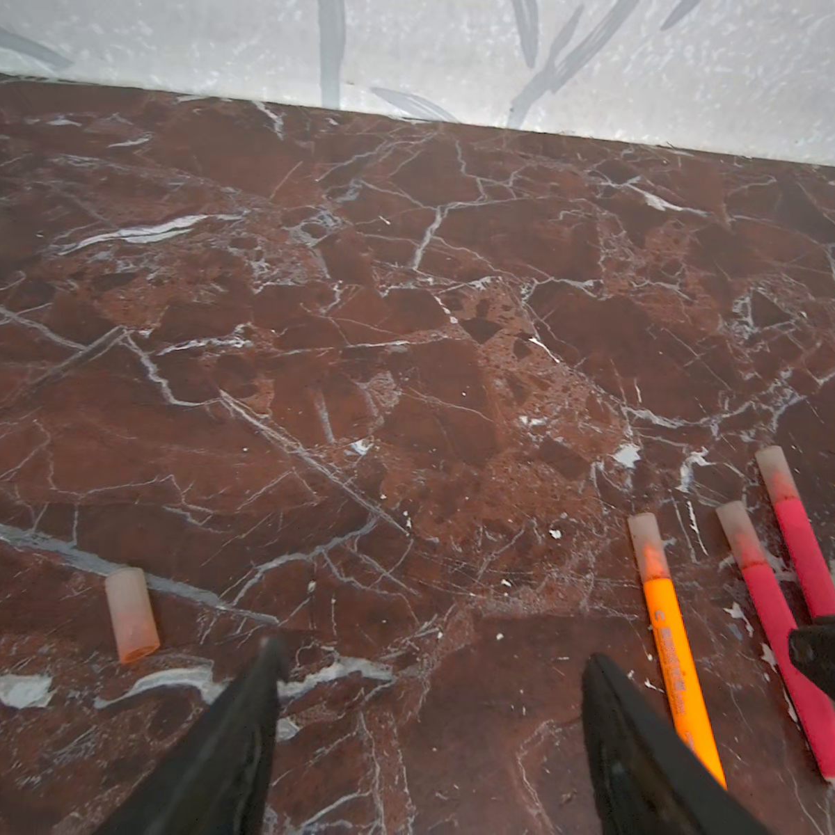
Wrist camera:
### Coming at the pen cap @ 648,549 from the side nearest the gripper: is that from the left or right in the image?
left

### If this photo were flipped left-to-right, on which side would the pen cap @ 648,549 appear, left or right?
left

